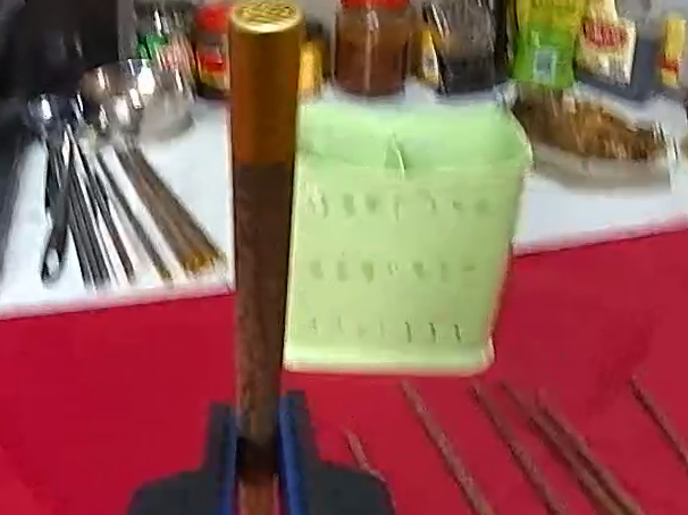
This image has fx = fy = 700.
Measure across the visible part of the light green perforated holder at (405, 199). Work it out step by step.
Physical span ≈ 16.1 cm
Edge pixels: (401, 369), (417, 107)
Apparent span = √((417 - 401)² + (369 - 107)²) = 262 px
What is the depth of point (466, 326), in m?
0.397
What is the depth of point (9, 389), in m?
0.391
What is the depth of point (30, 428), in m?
0.367
